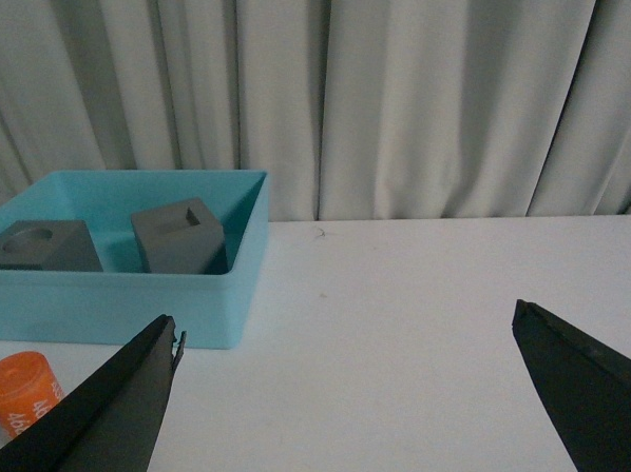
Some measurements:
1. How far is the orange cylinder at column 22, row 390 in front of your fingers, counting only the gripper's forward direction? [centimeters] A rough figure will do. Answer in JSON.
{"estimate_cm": 13}
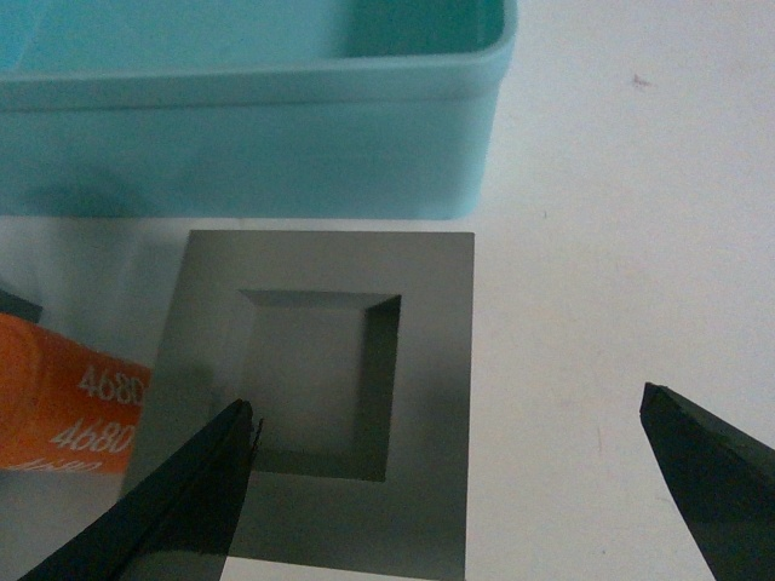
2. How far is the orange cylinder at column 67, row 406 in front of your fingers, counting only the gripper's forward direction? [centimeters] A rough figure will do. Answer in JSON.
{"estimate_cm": 3}
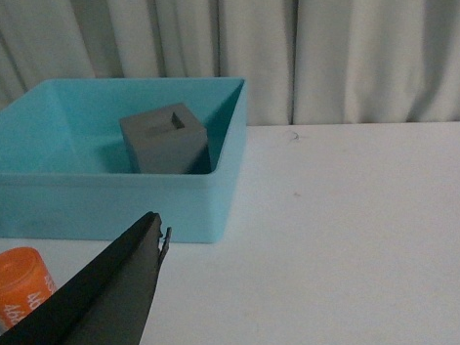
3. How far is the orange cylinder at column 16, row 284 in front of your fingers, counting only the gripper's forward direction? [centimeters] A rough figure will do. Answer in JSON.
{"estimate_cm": 12}
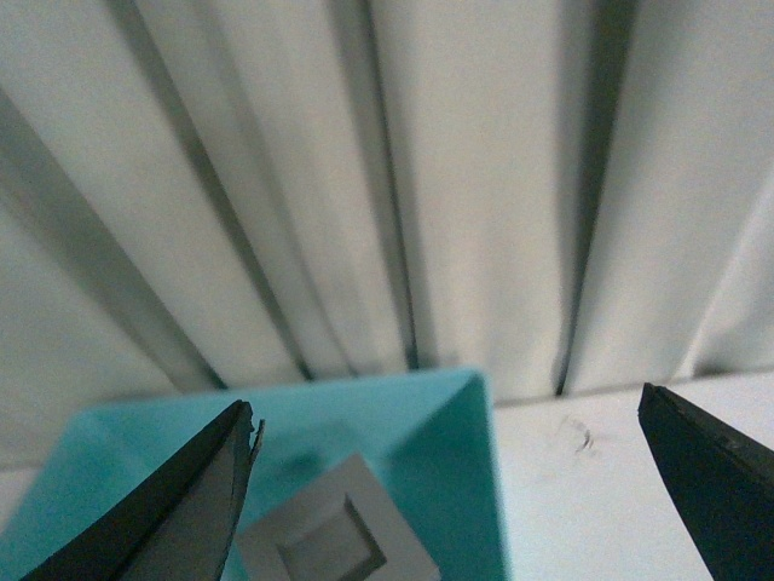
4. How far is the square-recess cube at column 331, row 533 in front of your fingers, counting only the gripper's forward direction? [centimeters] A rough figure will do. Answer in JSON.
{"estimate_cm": 9}
